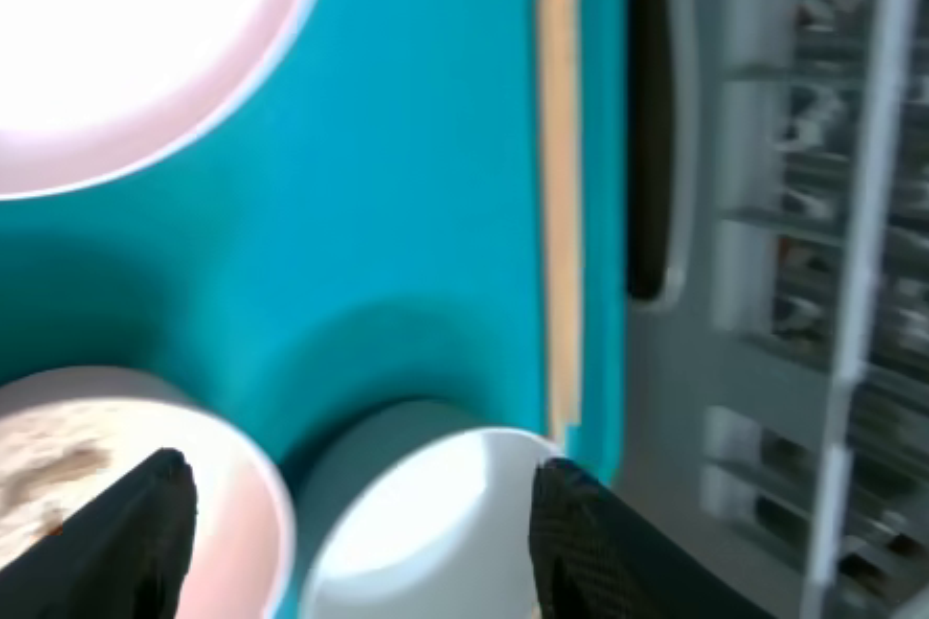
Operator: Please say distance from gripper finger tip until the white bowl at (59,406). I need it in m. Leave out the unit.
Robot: 0.12
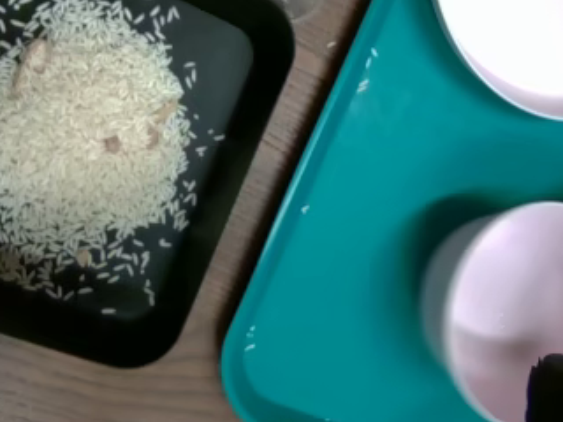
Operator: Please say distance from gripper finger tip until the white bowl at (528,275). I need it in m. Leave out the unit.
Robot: 0.28
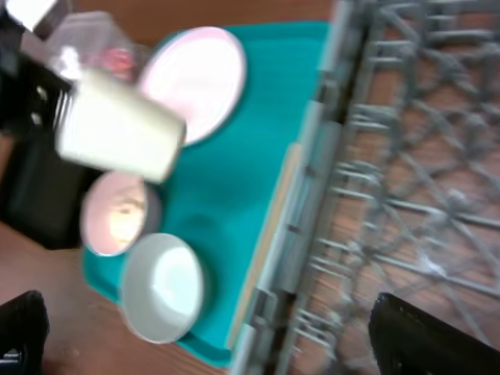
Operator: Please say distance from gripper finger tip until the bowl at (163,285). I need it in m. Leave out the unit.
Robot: 0.36
